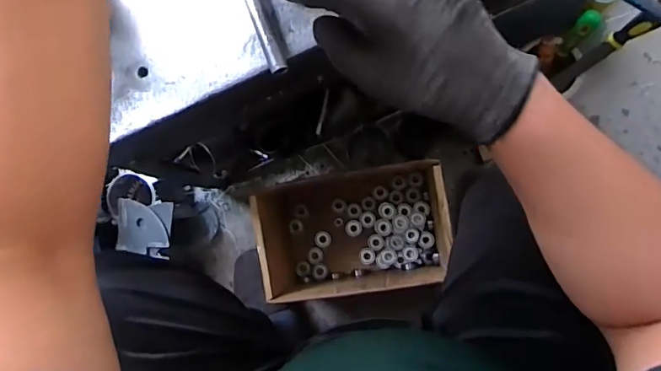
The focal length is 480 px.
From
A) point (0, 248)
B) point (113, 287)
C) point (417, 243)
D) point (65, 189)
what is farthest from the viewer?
point (417, 243)

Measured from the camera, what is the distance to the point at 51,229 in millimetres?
282

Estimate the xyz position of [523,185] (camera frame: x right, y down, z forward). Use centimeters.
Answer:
(15.0, 0.0, 37.5)

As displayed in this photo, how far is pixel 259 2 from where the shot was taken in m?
0.547

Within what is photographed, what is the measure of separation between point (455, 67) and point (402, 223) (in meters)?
0.642

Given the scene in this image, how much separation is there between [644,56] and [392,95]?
2.663ft

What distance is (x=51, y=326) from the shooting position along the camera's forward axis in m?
0.267

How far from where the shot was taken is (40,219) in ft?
0.907

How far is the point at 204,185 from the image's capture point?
3.194 feet

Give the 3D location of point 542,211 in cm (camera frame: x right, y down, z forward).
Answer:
(16.5, 2.0, 37.7)

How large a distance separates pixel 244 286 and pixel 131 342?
47.8 cm

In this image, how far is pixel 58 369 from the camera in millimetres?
261

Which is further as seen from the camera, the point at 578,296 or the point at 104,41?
the point at 578,296

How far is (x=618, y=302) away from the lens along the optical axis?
1.221 ft

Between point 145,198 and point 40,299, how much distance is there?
68.7cm

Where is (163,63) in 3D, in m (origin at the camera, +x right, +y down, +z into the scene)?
(-0.222, -0.162, 0.640)

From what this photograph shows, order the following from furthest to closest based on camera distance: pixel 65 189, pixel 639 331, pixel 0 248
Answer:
pixel 639 331 → pixel 65 189 → pixel 0 248

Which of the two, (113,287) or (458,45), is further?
(113,287)

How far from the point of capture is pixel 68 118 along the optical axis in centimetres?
28.9

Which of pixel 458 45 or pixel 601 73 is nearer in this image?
pixel 458 45

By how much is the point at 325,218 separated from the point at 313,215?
0.026 m

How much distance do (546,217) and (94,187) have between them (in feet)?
1.082

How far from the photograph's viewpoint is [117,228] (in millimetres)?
876
